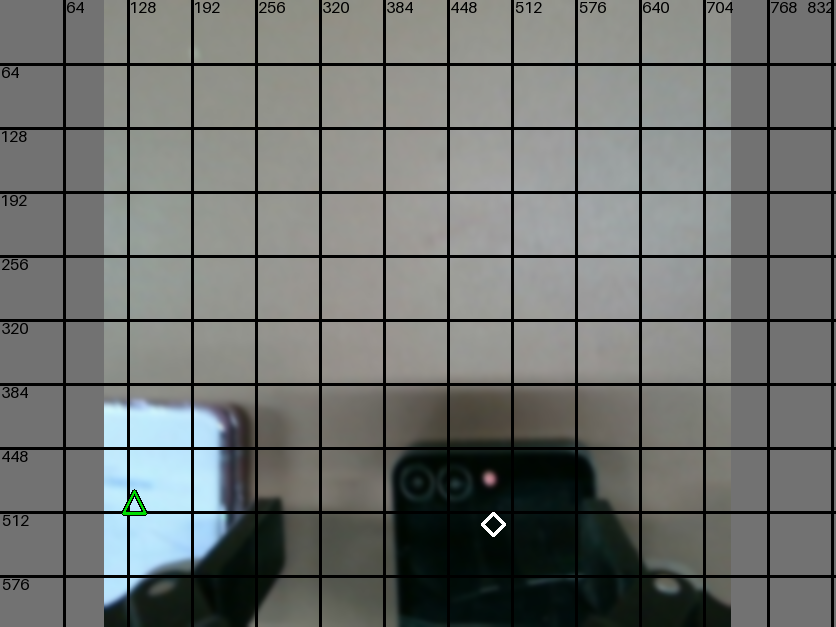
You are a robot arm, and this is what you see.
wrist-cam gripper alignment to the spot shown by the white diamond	Right 0.020 m, down 0.007 m.
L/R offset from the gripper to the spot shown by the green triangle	Left 0.114 m.
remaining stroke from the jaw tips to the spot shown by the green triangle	0.024 m.
